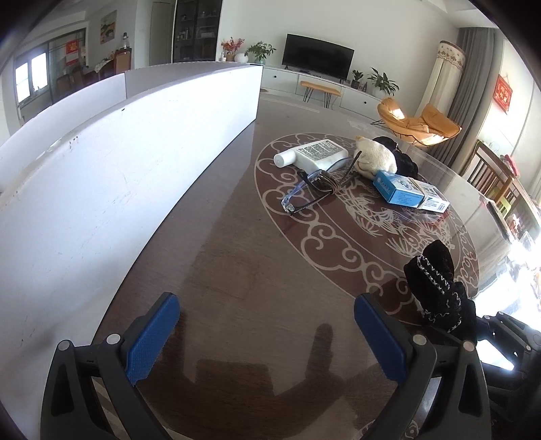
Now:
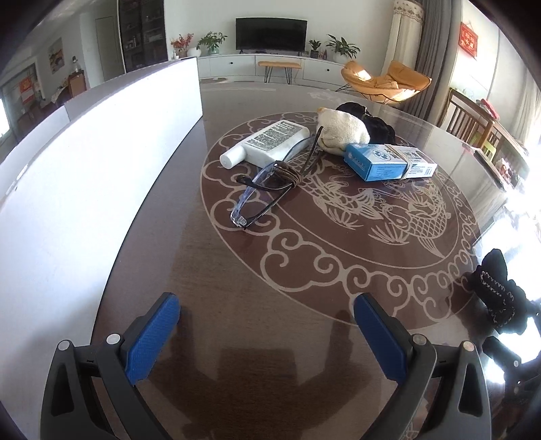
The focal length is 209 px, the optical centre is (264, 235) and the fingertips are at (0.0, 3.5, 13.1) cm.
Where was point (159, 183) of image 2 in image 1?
[214, 165]
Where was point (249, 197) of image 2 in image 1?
[296, 193]
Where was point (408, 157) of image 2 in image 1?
[426, 191]
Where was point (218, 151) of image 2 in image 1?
[269, 151]
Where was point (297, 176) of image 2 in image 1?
[336, 185]
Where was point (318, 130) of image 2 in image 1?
[356, 154]
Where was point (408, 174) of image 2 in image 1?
[424, 206]
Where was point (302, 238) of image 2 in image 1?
[335, 232]
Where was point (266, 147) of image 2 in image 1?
[314, 157]
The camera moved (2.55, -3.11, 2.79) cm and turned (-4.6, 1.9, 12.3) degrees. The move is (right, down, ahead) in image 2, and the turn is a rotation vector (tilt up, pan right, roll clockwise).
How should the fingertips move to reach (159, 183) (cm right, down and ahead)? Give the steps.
Match in image 1: (214, 165)
Lens distortion: too large to triangulate
Estimated depth ~ 18.4 cm
Right of the camera ~ -10.5 cm
Down from the camera ~ -5.1 cm
Offset = (right, down, depth) - fingertips = (-10.5, -5.1, 18.4) - (0.0, 3.5, 13.1) = (-10.5, -8.6, 5.3) cm
If I closed now, would that point be between the fingertips? no
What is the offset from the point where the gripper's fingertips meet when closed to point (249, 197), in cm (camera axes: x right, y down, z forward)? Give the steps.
Match in image 1: (296, 193)
Lens distortion: small
Corrected for the turn = (296, 193) rotated by (4.6, -1.9, -12.3) degrees = (278, 170)
Parallax in x = 278 - 249 = 29 px
Pixels from centre = 278 - 264 = 14 px
Depth = (focal length * move right - pixels from centre * move ahead) / parallax = (209 * 2.55 - 14 * 2.79) / 29 = (532.95 - 39.06) / 29 = 493.89 / 29 = 17.0 cm
Right of the camera = (x - centre x) * depth / focal length = (249 - 264) * 17.0 / 209 = -1.2 cm
Down from the camera = (y - centre y) * depth / focal length = (197 - 235) * 17.0 / 209 = -3.1 cm
Offset = (right, down, depth) - fingertips = (-1.2, -3.1, 17.0) - (0.0, 3.5, 13.1) = (-1.2, -6.6, 3.9) cm
If I closed now, would that point be between the fingertips? no
